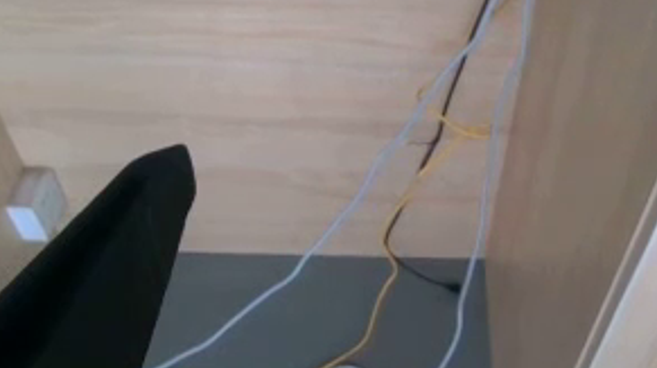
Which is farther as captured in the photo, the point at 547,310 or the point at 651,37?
the point at 547,310

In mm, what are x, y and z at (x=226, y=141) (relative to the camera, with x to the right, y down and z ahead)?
(-142, -61, 1156)

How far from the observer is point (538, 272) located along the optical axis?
2.747 ft

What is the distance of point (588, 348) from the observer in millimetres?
631

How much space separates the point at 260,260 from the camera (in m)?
1.328

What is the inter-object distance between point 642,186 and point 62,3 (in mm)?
773

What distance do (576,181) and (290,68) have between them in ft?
1.565

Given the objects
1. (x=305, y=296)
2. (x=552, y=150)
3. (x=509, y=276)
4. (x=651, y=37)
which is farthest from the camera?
(x=305, y=296)

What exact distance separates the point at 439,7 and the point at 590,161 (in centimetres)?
37.1

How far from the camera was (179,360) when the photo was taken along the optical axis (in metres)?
1.229

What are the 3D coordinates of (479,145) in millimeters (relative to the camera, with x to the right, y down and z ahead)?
(224, -55, 1098)

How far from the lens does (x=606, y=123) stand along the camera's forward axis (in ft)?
1.954

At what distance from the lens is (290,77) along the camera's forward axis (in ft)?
3.453

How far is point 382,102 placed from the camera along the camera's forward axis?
42.00 inches

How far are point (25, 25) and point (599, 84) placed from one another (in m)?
0.750

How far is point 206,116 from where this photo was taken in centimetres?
112.1

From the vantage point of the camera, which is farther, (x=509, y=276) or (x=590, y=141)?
(x=509, y=276)

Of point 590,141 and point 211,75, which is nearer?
point 590,141

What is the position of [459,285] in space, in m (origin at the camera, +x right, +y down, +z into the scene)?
(0.223, 0.171, 1.262)

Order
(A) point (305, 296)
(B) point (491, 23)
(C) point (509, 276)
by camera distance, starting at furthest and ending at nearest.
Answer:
(A) point (305, 296) > (C) point (509, 276) > (B) point (491, 23)

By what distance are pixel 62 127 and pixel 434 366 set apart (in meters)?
0.655

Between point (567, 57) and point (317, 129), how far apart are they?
1.511 ft

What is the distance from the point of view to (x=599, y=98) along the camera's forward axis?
61.4 centimetres
